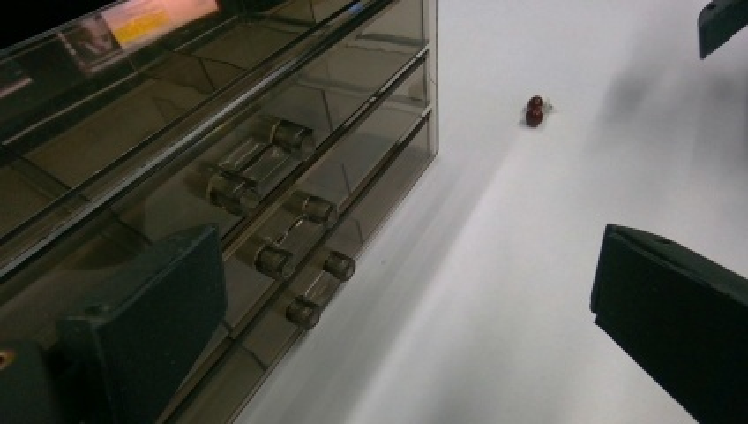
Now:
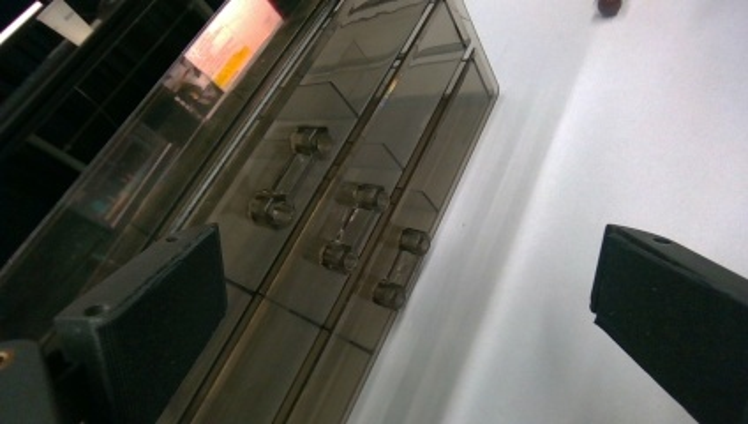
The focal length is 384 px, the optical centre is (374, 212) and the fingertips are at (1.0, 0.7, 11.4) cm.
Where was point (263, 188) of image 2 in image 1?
[228, 169]
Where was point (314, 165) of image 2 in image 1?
[291, 162]
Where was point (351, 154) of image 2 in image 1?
[314, 165]
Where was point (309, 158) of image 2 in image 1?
[288, 153]
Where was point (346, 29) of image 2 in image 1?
[348, 50]
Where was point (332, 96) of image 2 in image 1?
[319, 104]
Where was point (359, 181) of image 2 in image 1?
[311, 192]
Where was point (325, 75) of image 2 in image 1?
[318, 83]
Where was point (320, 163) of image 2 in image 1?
[295, 162]
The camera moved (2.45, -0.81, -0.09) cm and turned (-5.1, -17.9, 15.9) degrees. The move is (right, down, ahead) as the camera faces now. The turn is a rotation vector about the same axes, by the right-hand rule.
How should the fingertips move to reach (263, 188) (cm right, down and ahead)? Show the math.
Same point in image 1: (228, 169)
Lens distortion: small
Corrected for the turn = (228, 169) rotated by (5.1, 17.9, -15.9) degrees = (342, 162)
Parallax in x = 342 − 263 = 79 px
Pixels from centre = 342 − 374 = -32 px
Depth = (focal length × move right − pixels from centre × move ahead) ÷ parallax = (384 × 2.45 − (-32) × (-0.09)) ÷ 79 = (940.8 − 2.88) ÷ 79 = 937.92 ÷ 79 = 11.9 cm
Right of the camera = (x − centre x) × depth ÷ focal length = (263 − 374) × 11.9 ÷ 384 = -3.4 cm
Down from the camera = (y − centre y) × depth ÷ focal length = (188 − 212) × 11.9 ÷ 384 = -0.7 cm
Offset = (right, down, depth) − fingertips = (-3.4, -0.7, 11.9) − (1.0, 0.7, 11.4) = (-4.4, -1.4, 0.5) cm
Between the fingers? maybe
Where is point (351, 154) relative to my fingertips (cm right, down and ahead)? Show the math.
Same point in image 1: (314, 165)
Lens distortion: small
Corrected for the turn = (314, 165) rotated by (5.1, 17.9, -15.9) degrees = (418, 132)
Parallax in x = 418 − 351 = 67 px
Pixels from centre = 418 − 374 = 44 px
Depth = (focal length × move right − pixels from centre × move ahead) ÷ parallax = (384 × 2.45 − 44 × (-0.09)) ÷ 67 = (940.8 − (-3.96)) ÷ 67 = 944.76 ÷ 67 = 14.1 cm
Right of the camera = (x − centre x) × depth ÷ focal length = (351 − 374) × 14.1 ÷ 384 = -0.8 cm
Down from the camera = (y − centre y) × depth ÷ focal length = (154 − 212) × 14.1 ÷ 384 = -2.1 cm
Offset = (right, down, depth) − fingertips = (-0.8, -2.1, 14.1) − (1.0, 0.7, 11.4) = (-1.8, -2.8, 2.7) cm
Between the fingers? no
